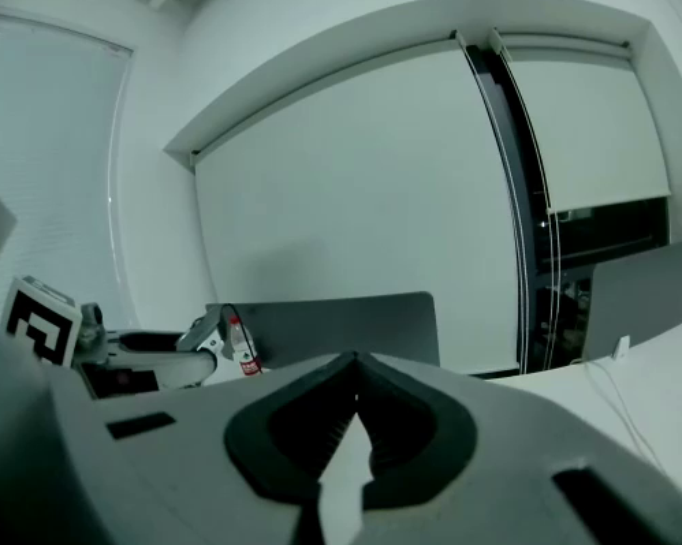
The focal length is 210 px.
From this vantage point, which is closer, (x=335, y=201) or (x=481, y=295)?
(x=481, y=295)

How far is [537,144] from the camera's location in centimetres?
39.9

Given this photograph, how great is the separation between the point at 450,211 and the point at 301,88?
690 mm

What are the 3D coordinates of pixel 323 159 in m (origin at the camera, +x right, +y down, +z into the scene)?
(-0.062, -0.368, 0.613)

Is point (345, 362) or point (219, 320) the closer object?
point (345, 362)

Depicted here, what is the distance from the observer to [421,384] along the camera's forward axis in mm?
73

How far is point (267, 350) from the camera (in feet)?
2.100

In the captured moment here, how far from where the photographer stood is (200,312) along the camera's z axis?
0.905 metres

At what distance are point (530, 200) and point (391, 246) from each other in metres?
0.467

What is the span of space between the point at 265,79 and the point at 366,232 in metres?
0.664

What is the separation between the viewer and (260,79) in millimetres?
532

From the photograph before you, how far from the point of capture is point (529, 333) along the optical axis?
19.21 inches

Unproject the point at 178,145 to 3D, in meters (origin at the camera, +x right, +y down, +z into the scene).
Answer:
(-0.816, -0.602, 0.768)

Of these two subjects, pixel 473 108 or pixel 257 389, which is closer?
pixel 257 389

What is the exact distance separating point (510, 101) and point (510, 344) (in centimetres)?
79.3

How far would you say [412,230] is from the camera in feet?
1.838

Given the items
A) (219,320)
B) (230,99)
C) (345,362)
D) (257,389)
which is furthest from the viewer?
(230,99)

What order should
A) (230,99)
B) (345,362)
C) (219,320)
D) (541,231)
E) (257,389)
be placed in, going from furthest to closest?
(230,99) > (541,231) > (219,320) > (345,362) > (257,389)

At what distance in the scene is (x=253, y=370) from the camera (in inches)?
23.62

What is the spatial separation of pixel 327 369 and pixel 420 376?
0.042 meters

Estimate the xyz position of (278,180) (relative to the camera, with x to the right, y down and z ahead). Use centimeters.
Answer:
(-23.3, -32.9, 69.5)

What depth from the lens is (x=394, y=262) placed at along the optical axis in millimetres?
602

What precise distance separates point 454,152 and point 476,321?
1.645 feet
